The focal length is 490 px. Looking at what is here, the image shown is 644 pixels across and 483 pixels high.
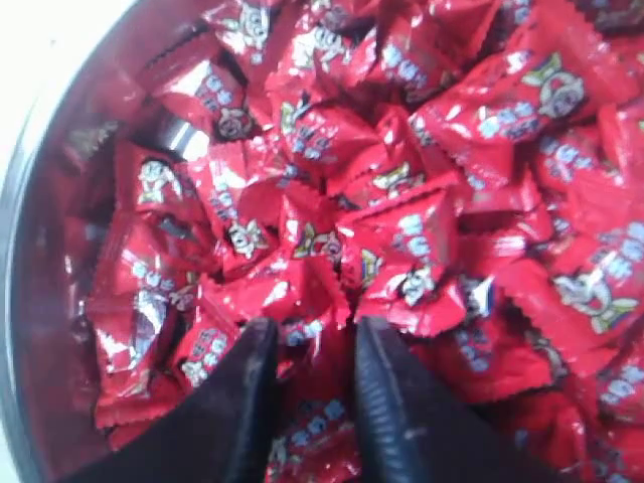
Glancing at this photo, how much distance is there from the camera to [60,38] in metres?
0.184

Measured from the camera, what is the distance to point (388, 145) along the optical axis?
12.0cm

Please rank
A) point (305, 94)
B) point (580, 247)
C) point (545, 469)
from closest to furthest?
point (545, 469)
point (580, 247)
point (305, 94)

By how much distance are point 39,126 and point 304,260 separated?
8.5 cm

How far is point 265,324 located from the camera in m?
0.109

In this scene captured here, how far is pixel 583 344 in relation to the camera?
0.344 ft

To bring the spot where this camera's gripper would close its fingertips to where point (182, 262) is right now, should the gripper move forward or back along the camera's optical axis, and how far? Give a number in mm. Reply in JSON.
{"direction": "forward", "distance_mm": 32}

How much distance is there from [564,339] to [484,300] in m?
0.018

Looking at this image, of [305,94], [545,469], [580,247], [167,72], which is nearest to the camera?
[545,469]

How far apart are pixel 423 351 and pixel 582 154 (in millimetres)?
59

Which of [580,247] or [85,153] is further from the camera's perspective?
[85,153]

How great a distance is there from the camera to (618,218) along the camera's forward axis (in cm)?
10.2

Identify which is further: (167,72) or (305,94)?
(167,72)

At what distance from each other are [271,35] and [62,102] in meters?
0.061

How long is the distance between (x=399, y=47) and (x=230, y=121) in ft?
0.183

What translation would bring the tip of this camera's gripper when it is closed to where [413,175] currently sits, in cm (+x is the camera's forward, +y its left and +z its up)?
(0.1, -2.3, 4.3)

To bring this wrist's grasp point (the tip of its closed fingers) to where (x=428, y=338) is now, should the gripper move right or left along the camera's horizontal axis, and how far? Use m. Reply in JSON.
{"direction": "right", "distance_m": 0.026}

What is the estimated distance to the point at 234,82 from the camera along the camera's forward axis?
0.147m

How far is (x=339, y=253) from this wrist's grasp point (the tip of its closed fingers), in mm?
28

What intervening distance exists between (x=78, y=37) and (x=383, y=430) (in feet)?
0.417

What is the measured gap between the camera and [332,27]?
135 millimetres

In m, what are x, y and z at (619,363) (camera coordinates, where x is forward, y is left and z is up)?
(0.108, -0.065, -0.031)

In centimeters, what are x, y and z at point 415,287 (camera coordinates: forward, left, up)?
(11.6, -2.2, -1.6)

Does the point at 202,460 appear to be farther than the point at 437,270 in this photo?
No

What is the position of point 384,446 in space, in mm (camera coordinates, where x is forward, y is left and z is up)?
(73, -9, -33)

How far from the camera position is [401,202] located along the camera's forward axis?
4.65 inches

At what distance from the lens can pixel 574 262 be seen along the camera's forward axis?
103mm
